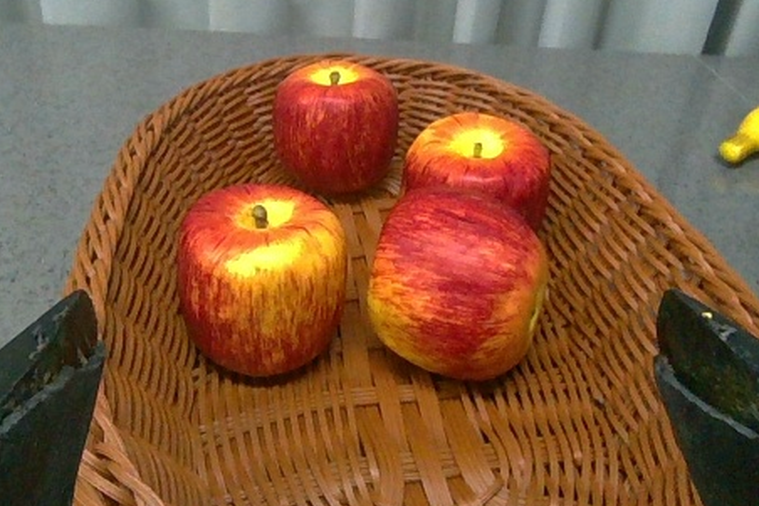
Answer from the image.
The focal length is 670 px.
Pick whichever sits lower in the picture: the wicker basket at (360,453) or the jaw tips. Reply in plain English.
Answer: In the picture, the wicker basket at (360,453) appears lower than the jaw tips.
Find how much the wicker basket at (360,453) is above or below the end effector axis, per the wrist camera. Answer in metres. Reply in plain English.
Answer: 0.140 m down relative to the gripper axis.
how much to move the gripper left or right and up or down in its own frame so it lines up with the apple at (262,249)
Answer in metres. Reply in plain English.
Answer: Move 0.024 m left and 0.077 m down.
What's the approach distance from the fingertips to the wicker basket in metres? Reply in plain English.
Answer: 0.077 m.
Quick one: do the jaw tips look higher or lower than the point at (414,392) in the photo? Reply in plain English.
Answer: The jaw tips are higher in the photo.
